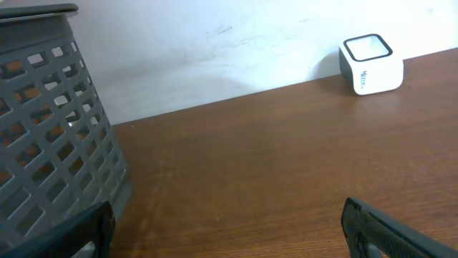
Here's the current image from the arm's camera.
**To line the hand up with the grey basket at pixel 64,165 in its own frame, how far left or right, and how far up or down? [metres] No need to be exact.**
Move the gripper 0.18 metres left and 0.07 metres down.

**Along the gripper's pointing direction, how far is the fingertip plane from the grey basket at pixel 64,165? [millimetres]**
That'd be 133 millimetres.

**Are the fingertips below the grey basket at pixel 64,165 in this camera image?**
Yes.

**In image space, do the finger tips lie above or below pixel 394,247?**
The finger tips appear above pixel 394,247 in the image.

